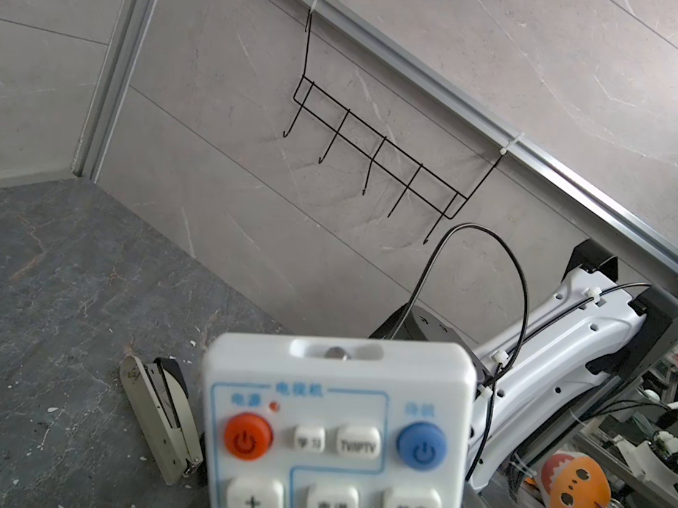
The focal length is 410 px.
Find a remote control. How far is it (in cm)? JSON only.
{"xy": [333, 481], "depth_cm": 7.2}
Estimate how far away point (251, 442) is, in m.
0.071
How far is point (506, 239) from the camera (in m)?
0.703
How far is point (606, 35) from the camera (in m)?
0.589
